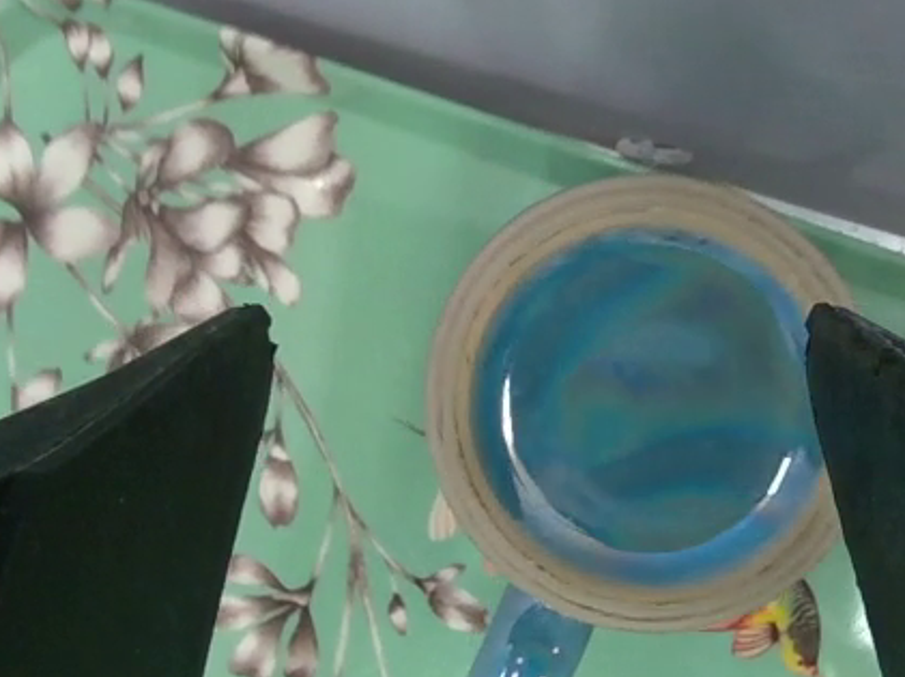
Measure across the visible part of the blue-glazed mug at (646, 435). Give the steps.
True size ~ 8.1 cm
Edge pixels: (616, 179), (669, 630)
Size in pixels = sqrt((669 - 616)**2 + (630 - 179)**2) = 454 px
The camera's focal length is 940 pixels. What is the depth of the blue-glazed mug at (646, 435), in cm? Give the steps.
Distance = focal length * true size / size in pixels = 940 * 8.1 / 454 = 16.8 cm
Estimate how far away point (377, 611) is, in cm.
28.2
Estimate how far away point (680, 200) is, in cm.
17.2
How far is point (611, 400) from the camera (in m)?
0.169
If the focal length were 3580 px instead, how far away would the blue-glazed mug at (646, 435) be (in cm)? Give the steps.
Distance = focal length * true size / size in pixels = 3580 * 8.1 / 454 = 63.9 cm
